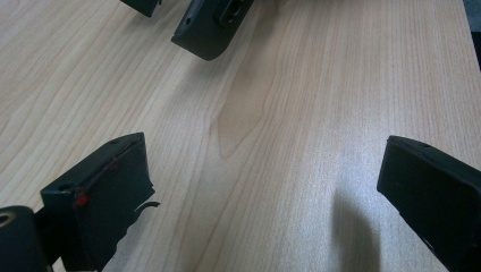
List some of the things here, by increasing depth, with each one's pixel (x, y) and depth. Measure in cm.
black plastic part: [92, 205], 6.9 cm
black plastic part: [437, 194], 7.5 cm
black plastic part: [207, 28], 10.9 cm

